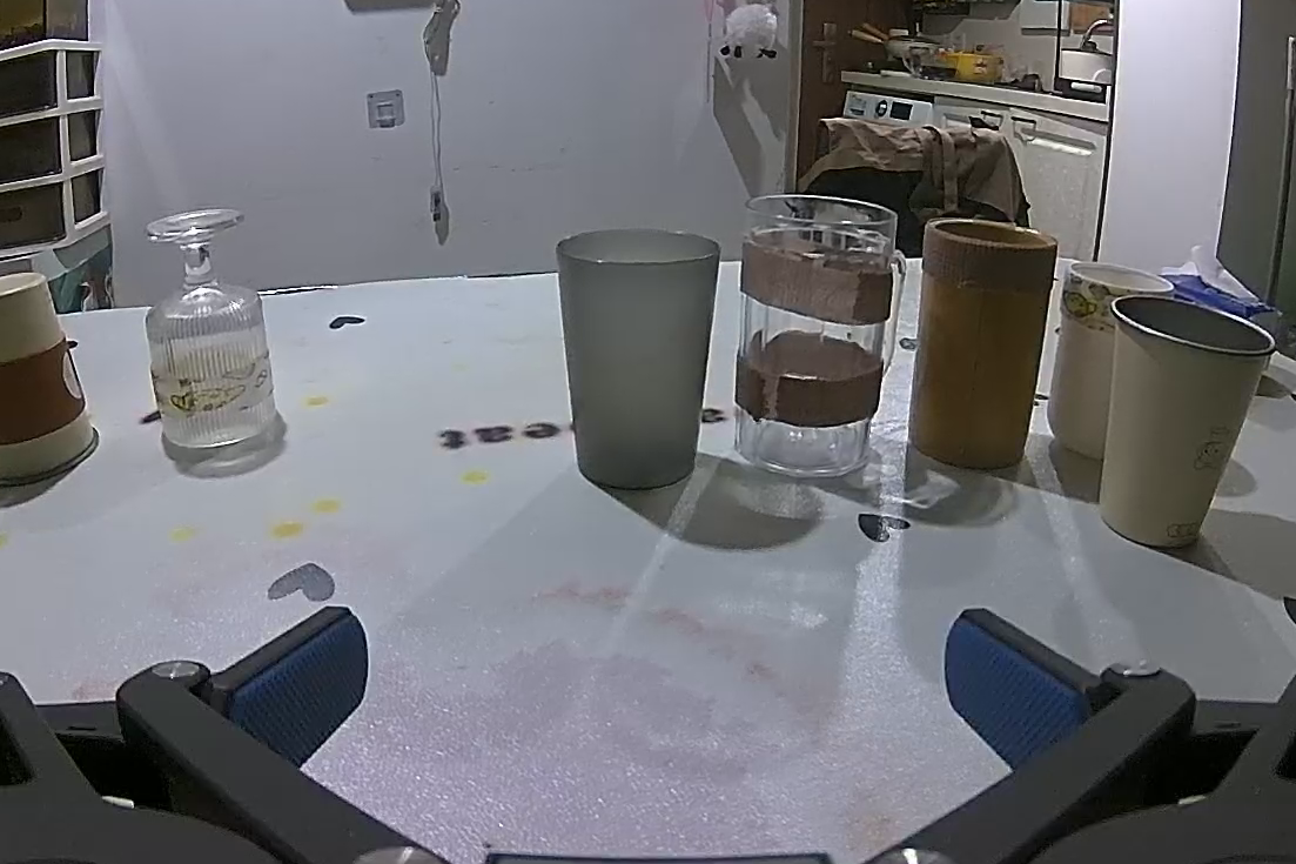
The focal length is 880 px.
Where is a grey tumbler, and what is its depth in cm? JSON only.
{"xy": [638, 360], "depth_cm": 39.1}
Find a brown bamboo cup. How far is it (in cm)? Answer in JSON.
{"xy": [979, 342], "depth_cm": 41.9}
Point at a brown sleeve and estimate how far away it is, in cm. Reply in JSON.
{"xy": [25, 377], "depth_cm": 38.5}
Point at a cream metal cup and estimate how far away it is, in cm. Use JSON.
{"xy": [1182, 419], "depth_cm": 33.4}
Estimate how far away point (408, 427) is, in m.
0.476
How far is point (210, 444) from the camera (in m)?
0.441
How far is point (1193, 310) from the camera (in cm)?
37.8
